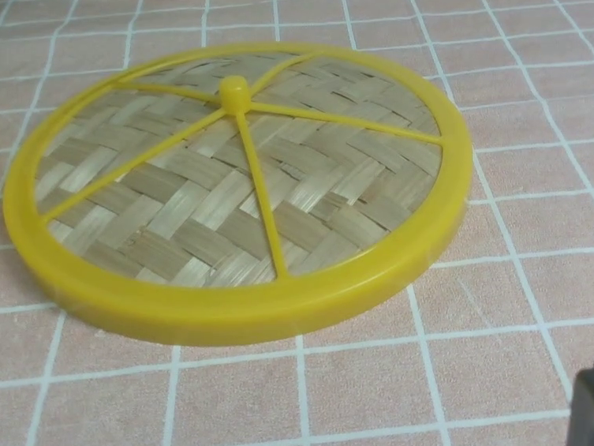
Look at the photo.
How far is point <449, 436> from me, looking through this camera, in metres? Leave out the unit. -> 0.247
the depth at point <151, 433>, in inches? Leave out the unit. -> 10.2
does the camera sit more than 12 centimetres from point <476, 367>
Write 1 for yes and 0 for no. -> 1
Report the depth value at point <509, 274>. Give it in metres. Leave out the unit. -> 0.302
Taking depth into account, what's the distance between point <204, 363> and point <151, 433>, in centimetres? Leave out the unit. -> 3.4
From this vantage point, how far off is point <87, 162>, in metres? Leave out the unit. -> 0.347
